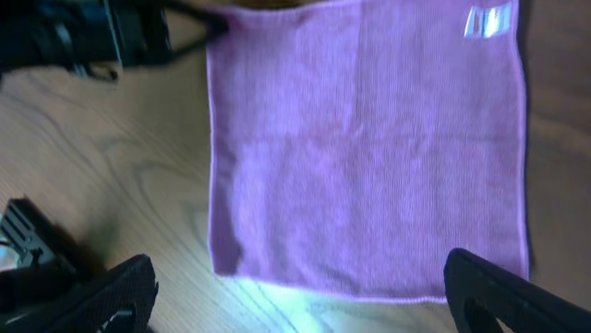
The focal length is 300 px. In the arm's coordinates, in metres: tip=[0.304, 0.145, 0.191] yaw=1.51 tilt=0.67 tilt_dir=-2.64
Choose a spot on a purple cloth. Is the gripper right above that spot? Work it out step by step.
Purple cloth: pixel (367, 104)
Going straight down, the gripper lands at: (378, 227)
Error right in the picture ~ -0.007 m
Error up in the picture ~ 0.121 m
Picture right, in the arm's axes = (cos(yaw), sin(yaw)) = (cos(1.51), sin(1.51)) = (0.061, 0.998)
Picture up, in the arm's axes = (-sin(yaw), cos(yaw)) = (-0.998, 0.061)
Move = error right * picture right + error up * picture up = -0.007 * (0.061, 0.998) + 0.121 * (-0.998, 0.061) = (-0.121, 0.000) m
Goal = tip + move = (0.304, 0.145) + (-0.121, 0.000) = (0.183, 0.145) m
Distance to move = sqrt((-0.121)**2 + 0.000**2) = 0.121 m
Lined up (within 0.02 m)? 0.121 >= 0.02, so no
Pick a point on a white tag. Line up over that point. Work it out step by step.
White tag: pixel (489, 19)
Going straight down, the gripper lands at: (378, 227)
Error right in the picture ~ 0.101 m
Error up in the picture ~ 0.184 m
Picture right, in the arm's axes = (cos(yaw), sin(yaw)) = (cos(1.51), sin(1.51)) = (0.061, 0.998)
Picture up, in the arm's axes = (-sin(yaw), cos(yaw)) = (-0.998, 0.061)
Move = error right * picture right + error up * picture up = 0.101 * (0.061, 0.998) + 0.184 * (-0.998, 0.061) = (-0.177, 0.112) m
Goal = tip + move = (0.304, 0.145) + (-0.177, 0.112) = (0.127, 0.257) m
Distance to move = sqrt((-0.177)**2 + 0.112**2) = 0.209 m
Lined up before the move (within 0.02 m)? 0.209 >= 0.02, so no
